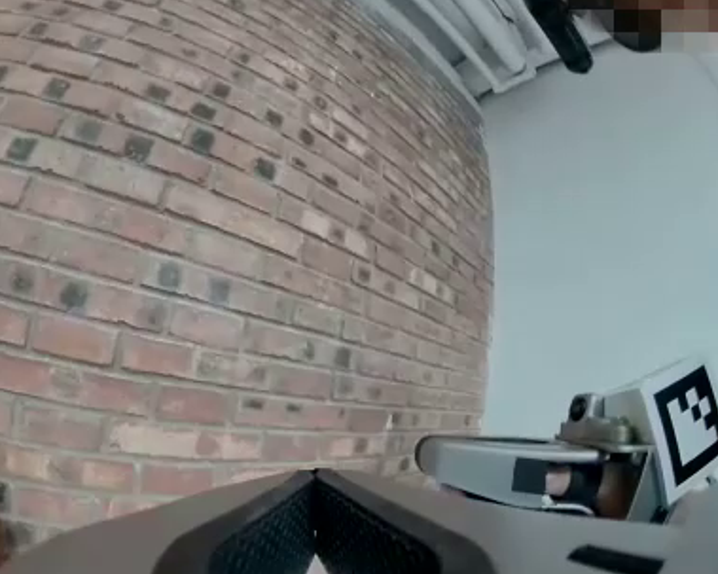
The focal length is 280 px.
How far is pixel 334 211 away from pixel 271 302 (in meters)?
0.24

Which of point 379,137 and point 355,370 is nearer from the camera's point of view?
point 355,370

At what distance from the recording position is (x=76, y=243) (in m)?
0.27

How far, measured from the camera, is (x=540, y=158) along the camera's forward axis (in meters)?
1.17

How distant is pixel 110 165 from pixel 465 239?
3.197 ft

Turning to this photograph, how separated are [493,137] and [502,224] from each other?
530 mm

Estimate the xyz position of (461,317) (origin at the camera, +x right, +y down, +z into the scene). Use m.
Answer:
(0.324, 0.090, 0.889)

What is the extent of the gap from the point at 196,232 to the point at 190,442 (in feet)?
1.04

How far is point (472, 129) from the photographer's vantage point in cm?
127.9

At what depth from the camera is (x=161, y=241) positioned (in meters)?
0.35

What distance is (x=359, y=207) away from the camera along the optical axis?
2.098ft

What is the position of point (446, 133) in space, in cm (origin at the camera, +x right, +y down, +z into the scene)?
(33.8, -58.6, 105.0)

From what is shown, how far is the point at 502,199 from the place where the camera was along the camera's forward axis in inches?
47.69

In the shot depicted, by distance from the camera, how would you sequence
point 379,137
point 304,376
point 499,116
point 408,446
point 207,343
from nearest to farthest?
point 207,343 < point 304,376 < point 408,446 < point 379,137 < point 499,116

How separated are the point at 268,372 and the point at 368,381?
237 millimetres

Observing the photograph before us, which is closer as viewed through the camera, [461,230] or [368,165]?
[368,165]

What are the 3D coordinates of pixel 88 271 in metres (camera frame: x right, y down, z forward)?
(-0.346, -0.034, 0.276)

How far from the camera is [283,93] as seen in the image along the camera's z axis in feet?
1.80

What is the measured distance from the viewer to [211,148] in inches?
16.69

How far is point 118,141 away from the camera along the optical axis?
12.69 inches

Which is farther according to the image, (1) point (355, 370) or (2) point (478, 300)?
(2) point (478, 300)

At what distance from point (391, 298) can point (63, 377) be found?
624mm

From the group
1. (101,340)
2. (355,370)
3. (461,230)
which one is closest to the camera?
(101,340)
